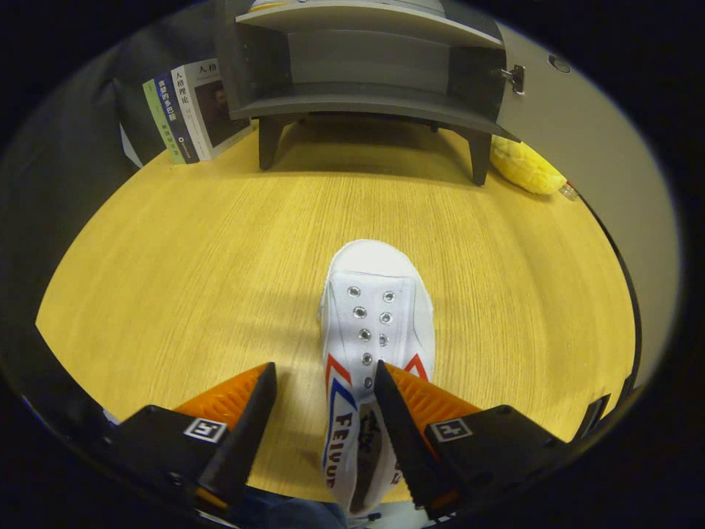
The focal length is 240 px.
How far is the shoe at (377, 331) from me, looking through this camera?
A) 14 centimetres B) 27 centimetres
A

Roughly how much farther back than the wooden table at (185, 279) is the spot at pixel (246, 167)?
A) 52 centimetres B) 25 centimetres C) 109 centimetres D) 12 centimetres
D

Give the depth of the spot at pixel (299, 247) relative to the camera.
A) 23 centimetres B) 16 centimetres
A

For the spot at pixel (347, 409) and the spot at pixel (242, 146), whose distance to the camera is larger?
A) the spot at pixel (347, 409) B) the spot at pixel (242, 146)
B

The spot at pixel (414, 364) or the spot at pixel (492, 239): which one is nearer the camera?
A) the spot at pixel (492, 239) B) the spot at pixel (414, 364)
B

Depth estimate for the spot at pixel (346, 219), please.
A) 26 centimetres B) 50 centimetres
A

